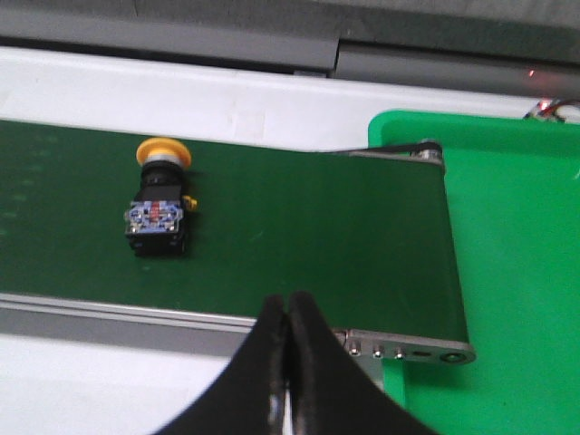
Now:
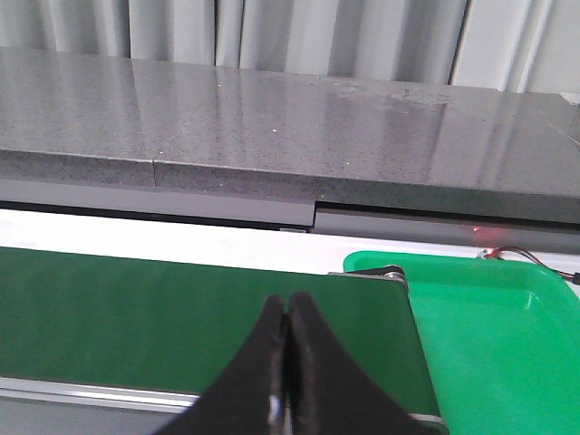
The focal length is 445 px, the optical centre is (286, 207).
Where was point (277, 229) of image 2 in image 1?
[291, 73]
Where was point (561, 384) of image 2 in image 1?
out of view
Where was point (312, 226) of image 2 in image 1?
[333, 68]
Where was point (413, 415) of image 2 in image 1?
[438, 343]
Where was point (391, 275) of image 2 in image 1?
[426, 154]
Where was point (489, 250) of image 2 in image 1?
[546, 103]
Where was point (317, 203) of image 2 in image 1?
[341, 40]
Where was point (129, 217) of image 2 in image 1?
[110, 53]
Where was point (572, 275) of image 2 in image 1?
out of view
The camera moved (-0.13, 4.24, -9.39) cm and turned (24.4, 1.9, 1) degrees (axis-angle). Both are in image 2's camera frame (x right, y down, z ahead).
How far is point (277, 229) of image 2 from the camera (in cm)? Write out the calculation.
Same point in image 1: (291, 73)
Lens distortion: small
Without the rotation = (291, 73) rotated by (-24.4, -1.9, -1) degrees = (275, 267)
Disparity in y = 267 - 229 = 38 px
Pixels from centre = 267 - 207 = 60 px
Depth = (focal length * move down - pixels from centre * move ahead) / disparity = (445 * 4.24 - 60 * (-9.39)) / 38 = (1886.8 - (-563.4)) / 38 = 2450.2 / 38 = 64.5 cm
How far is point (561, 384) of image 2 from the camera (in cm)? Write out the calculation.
Same point in image 1: out of view, so can't triangulate
Depth by eye ~ 42.4 cm
